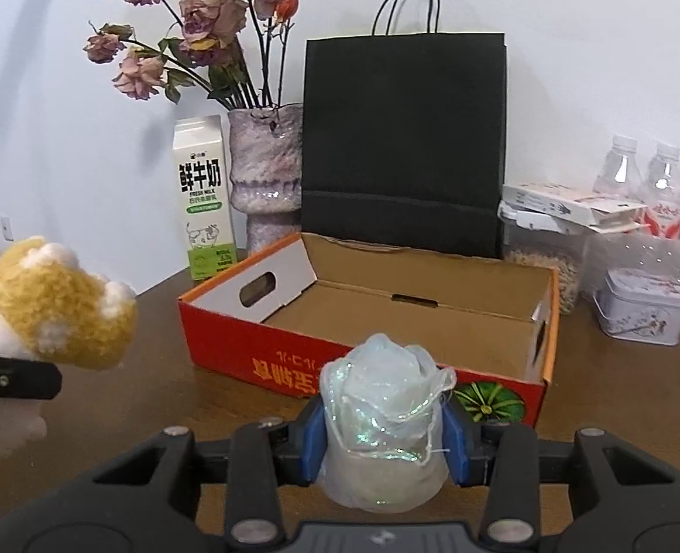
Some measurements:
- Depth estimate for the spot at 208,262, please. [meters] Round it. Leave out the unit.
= 0.62
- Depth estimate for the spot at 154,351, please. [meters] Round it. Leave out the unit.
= 0.45
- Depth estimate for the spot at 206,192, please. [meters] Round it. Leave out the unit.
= 0.59
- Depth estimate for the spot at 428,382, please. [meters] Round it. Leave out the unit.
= 0.12
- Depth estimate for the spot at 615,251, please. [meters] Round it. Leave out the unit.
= 0.47
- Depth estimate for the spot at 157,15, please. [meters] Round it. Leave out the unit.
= 0.70
